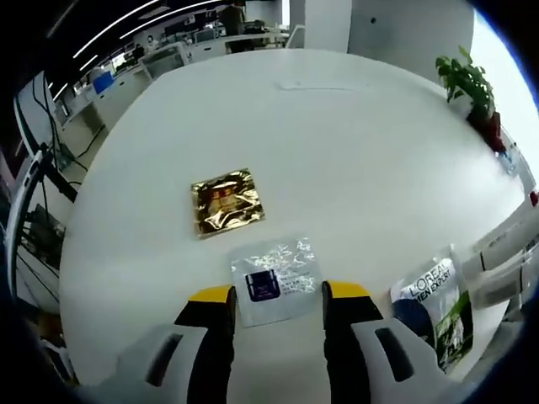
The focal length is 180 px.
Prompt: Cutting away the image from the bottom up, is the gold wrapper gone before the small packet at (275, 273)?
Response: No

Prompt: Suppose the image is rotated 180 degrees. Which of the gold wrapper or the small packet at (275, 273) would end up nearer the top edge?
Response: The small packet

